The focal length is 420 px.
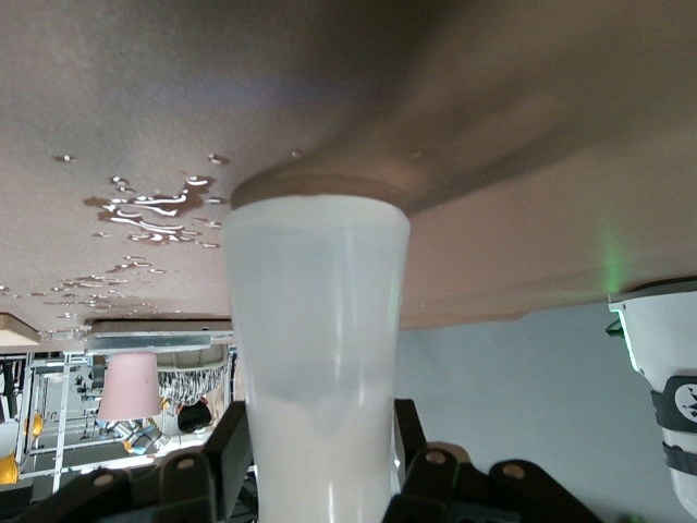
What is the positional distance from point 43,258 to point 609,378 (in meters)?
1.453

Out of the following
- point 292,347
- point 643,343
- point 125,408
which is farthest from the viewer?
point 125,408

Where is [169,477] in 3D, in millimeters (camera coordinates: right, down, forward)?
(-47, 55, 107)

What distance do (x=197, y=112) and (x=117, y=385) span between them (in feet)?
1.824

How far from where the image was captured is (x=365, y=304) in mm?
131

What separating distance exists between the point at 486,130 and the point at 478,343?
1.697m

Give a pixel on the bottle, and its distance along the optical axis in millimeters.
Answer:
(315, 361), 126 millimeters

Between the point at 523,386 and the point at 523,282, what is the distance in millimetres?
1290

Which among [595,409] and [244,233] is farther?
[595,409]

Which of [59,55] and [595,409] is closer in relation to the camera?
[59,55]

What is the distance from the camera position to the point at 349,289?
127 mm

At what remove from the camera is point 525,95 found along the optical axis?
0.306ft

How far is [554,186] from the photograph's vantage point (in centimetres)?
15.0

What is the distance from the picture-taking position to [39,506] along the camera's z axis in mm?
97

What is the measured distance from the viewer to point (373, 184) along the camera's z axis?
0.139 meters

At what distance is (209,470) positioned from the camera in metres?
0.111

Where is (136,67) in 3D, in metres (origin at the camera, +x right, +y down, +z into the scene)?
(-0.040, -0.036, 0.077)

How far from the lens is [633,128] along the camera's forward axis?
0.110 metres
